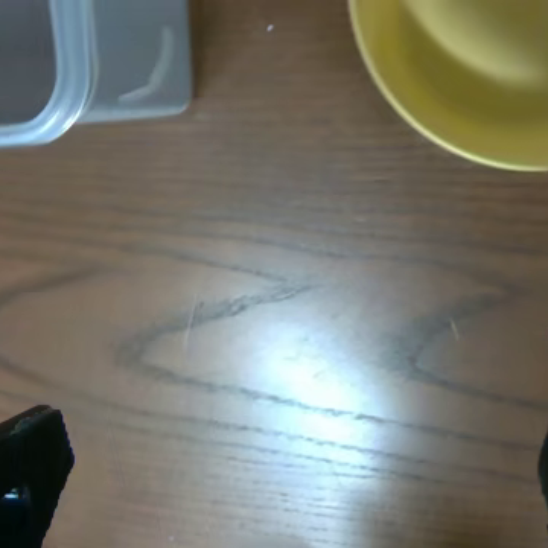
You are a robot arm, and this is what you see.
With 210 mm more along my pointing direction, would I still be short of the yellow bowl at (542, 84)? No
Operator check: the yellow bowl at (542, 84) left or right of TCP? right
